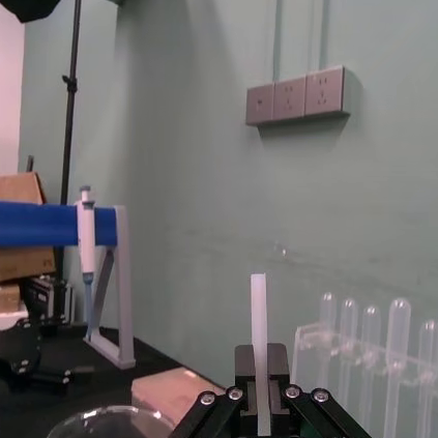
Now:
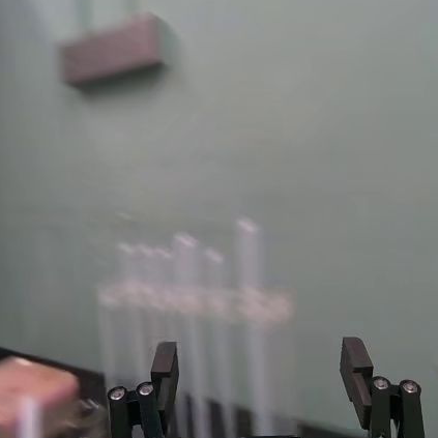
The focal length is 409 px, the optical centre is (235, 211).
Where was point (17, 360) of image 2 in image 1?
[186, 372]
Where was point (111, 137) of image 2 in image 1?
[282, 176]
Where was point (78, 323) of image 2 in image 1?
[219, 344]
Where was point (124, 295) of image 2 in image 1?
[318, 340]
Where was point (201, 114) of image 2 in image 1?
[378, 165]
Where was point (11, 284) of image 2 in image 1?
[166, 294]
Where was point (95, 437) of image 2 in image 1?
out of view
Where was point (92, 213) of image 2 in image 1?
[251, 244]
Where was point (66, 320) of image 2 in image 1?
[209, 338]
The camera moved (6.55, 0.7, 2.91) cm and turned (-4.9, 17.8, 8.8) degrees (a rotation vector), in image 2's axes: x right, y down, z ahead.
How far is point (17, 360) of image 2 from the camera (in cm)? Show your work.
In image 1: (186, 372)
Lens distortion: small
Without the rotation = (186, 372) rotated by (4.9, -17.8, -8.8) degrees = (77, 360)
Disparity in x = 77 - 17 = 60 px
Pixels from centre = 77 - 235 = -158 px
Depth = (focal length * move right - pixels from centre * move ahead) / disparity = (409 * 6.55 - (-158) * 2.91) / 60 = (2678.95 - (-459.78)) / 60 = 3138.73 / 60 = 52.3 cm
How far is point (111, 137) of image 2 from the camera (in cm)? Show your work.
In image 1: (282, 176)
Lens distortion: small
Without the rotation = (282, 176) rotated by (4.9, -17.8, -8.8) degrees = (145, 142)
Disparity in x = 145 - 111 = 34 px
Pixels from centre = 145 - 235 = -90 px
Depth = (focal length * move right - pixels from centre * move ahead) / disparity = (409 * 6.55 - (-90) * 2.91) / 34 = (2678.95 - (-261.9)) / 34 = 2940.85 / 34 = 86.5 cm
